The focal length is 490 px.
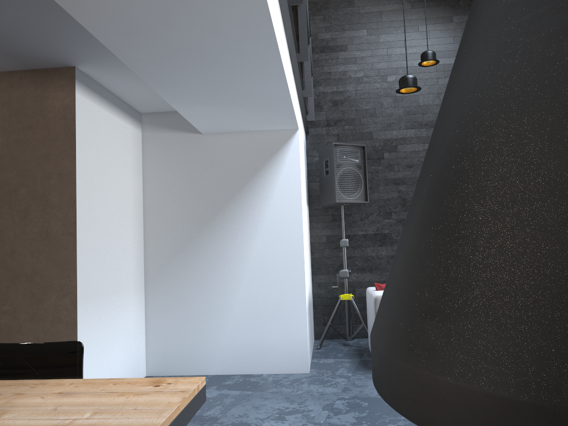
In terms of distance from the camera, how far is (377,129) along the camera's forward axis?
616 centimetres

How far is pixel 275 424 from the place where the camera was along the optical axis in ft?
10.4

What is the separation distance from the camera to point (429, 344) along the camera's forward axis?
74 centimetres

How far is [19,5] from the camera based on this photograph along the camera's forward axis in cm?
265

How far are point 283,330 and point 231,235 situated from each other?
1.00 m

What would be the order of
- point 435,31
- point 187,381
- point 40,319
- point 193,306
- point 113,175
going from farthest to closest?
1. point 435,31
2. point 193,306
3. point 113,175
4. point 40,319
5. point 187,381

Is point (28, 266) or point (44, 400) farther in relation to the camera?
point (28, 266)

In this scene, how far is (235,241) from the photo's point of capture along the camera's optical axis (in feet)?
15.0

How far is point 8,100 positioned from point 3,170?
1.68ft

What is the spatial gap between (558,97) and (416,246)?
0.33 metres

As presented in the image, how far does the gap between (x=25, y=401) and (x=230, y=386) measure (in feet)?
9.41

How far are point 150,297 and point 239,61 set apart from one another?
260 centimetres

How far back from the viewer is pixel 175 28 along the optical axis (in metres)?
2.46

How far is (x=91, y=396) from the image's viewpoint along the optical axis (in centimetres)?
142

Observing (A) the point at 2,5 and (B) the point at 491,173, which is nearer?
(B) the point at 491,173

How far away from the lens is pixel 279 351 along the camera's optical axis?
4.47 m

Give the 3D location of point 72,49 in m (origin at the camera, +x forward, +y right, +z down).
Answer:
(3.24, -1.39, -1.07)

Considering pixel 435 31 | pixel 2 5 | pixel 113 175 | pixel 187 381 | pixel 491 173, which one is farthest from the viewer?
pixel 435 31

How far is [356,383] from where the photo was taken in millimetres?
4044

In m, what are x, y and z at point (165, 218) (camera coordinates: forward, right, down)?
(4.66, -1.12, 0.06)

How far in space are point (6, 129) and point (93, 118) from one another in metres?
0.59

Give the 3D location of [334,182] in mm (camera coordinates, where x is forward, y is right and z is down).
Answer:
(5457, 563, -330)

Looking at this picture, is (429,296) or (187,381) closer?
(429,296)
